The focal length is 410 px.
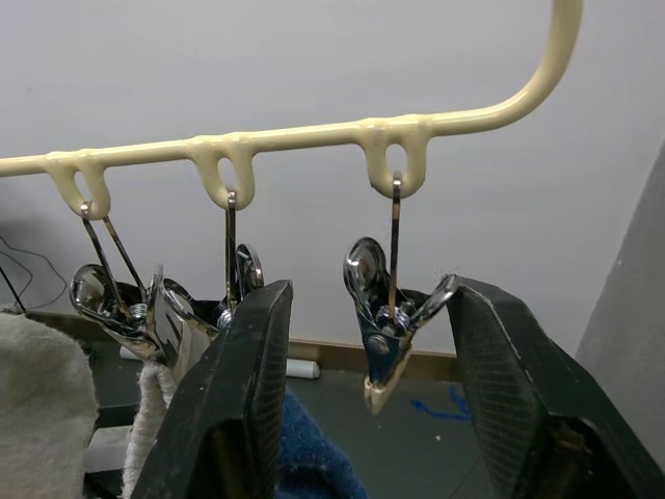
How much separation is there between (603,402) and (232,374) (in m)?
0.058

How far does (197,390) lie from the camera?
6.5cm

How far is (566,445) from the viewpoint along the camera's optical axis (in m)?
0.061

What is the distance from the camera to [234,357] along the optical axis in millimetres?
69

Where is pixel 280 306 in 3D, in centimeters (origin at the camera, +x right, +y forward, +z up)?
(-1.2, 8.8, -1.2)

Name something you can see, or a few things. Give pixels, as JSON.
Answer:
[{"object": "empty end clip", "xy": [378, 323]}]

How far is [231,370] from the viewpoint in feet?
0.217

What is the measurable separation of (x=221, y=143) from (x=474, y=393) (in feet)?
0.307

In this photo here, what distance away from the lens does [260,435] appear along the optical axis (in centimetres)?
6.5

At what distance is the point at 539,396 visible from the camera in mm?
61

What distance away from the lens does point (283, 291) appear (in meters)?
0.092

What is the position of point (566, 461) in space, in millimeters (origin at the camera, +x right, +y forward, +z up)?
(35, 61, -32)

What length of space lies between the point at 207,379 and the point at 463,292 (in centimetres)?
5.9

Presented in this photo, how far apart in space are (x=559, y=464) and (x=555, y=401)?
0.034ft

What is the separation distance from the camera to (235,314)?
8.0 centimetres
